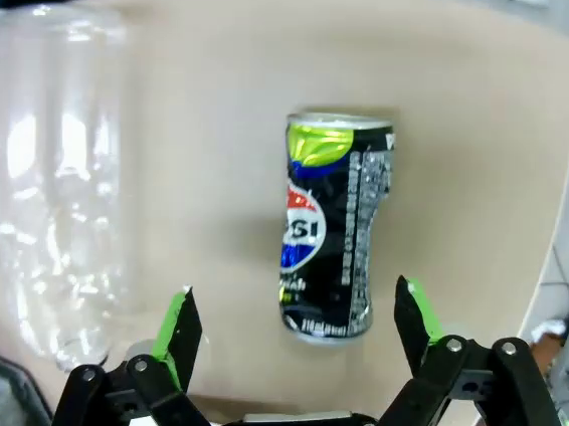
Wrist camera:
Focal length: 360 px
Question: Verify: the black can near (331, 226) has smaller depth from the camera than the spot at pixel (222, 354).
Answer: Yes.

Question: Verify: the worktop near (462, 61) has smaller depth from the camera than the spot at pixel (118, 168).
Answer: Yes.

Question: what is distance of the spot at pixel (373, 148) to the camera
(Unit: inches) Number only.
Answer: 5.9

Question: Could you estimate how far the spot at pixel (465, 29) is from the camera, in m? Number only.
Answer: 0.168

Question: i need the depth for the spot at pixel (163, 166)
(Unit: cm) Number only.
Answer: 21.0

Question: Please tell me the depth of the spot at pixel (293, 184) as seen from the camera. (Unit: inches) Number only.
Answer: 6.5

